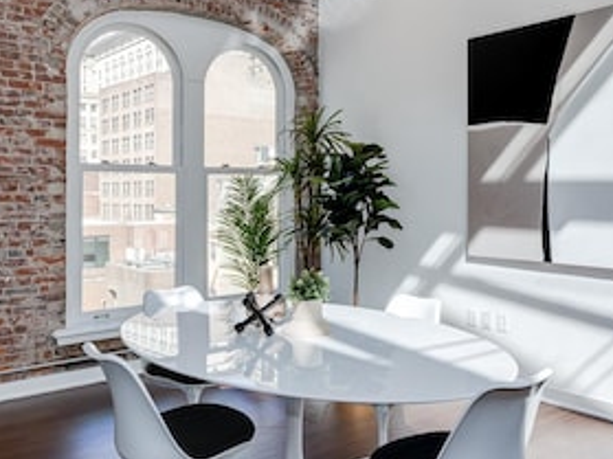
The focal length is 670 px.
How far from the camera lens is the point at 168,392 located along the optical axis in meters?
4.75

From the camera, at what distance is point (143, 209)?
5359 millimetres

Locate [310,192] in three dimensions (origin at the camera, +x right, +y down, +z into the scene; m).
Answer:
(0.06, -0.34, 5.84)

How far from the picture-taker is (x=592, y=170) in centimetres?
391

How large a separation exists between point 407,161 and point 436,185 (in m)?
0.37

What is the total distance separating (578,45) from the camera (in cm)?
395

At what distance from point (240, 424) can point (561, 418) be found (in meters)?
2.25

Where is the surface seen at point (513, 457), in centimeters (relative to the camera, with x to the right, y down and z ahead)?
(61, 66, 196)

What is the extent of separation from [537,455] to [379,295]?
237cm

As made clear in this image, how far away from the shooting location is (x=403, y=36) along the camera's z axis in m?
5.32

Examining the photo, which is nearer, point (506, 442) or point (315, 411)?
point (506, 442)

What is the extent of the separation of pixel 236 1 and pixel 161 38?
2.52ft

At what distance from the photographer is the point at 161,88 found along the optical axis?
542 cm

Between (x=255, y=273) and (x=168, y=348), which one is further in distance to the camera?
(x=255, y=273)

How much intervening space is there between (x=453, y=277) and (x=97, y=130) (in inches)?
113

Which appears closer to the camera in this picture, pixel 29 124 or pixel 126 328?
pixel 126 328

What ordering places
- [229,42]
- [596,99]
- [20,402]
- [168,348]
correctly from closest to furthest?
[168,348] → [596,99] → [20,402] → [229,42]

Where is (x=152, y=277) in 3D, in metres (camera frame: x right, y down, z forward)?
(-1.19, 0.37, 5.45)

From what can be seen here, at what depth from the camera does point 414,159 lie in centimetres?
529

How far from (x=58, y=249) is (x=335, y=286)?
2425 mm

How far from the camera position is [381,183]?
534 centimetres

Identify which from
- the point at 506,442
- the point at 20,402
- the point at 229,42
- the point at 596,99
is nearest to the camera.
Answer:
the point at 506,442

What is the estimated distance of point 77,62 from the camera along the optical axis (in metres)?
4.90
